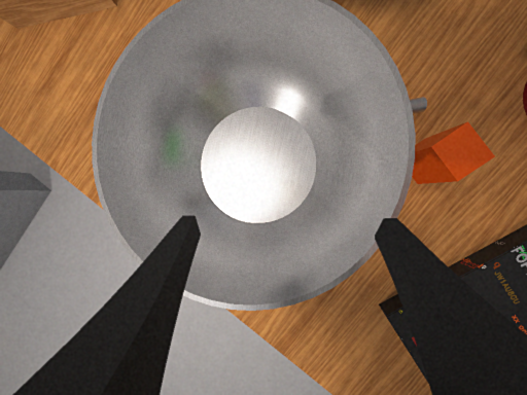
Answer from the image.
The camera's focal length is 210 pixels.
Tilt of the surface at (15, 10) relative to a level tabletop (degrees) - 90°
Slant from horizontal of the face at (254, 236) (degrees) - 39°
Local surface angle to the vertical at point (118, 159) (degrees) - 6°
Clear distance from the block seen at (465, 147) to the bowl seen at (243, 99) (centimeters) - 4 centimeters
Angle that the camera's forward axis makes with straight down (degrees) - 6°
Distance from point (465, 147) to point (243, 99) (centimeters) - 20 centimeters
